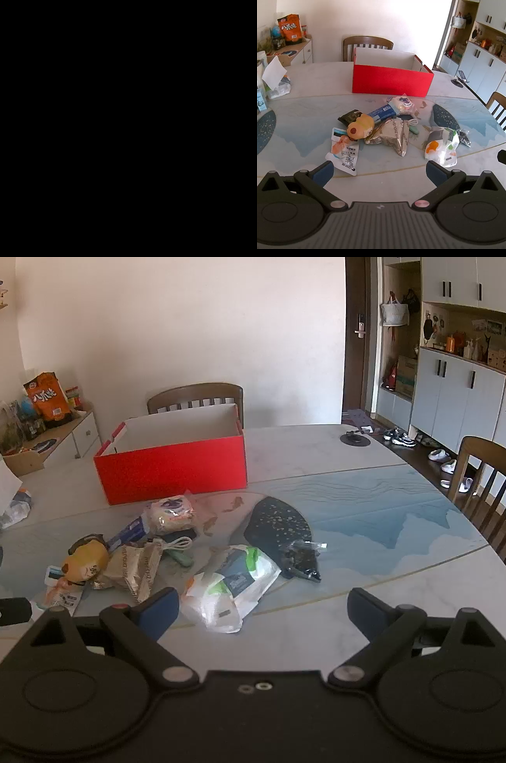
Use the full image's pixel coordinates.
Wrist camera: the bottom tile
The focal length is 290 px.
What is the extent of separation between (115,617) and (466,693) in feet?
0.317

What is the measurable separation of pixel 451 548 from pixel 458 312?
8.672 ft

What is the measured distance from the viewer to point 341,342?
49.76 inches

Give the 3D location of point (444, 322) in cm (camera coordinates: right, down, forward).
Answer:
(174.4, -178.4, 182.6)

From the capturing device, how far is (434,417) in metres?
2.122

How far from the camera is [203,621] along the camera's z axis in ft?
0.985

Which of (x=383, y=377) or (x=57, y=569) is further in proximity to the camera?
(x=383, y=377)

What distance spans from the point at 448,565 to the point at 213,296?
1.338m

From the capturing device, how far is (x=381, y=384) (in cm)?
281.6

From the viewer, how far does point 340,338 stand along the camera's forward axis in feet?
4.087

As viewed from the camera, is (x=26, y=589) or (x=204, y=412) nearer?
(x=26, y=589)

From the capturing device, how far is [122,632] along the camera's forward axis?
0.233ft

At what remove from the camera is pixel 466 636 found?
0.067 m

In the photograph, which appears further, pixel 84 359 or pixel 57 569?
pixel 84 359

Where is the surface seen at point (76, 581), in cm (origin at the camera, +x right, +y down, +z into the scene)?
(-24.4, 9.6, 33.8)

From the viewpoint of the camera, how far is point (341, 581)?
0.357m

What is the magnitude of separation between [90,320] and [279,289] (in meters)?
0.887
